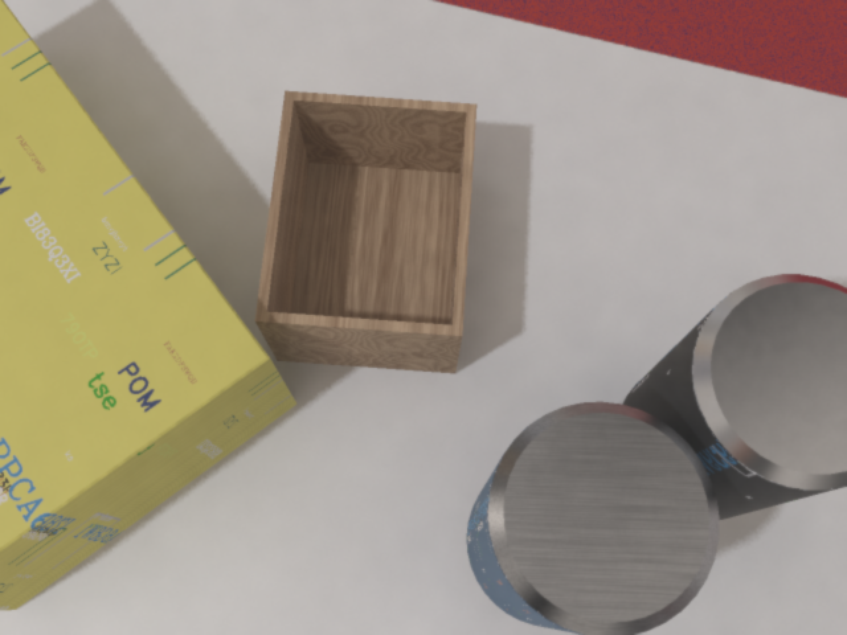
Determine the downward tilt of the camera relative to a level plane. 73 deg.
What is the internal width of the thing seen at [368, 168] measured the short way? 68 mm.
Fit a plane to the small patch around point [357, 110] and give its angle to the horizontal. 88 deg.
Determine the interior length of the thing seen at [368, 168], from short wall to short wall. 88 mm.
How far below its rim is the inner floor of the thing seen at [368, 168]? 55 mm.
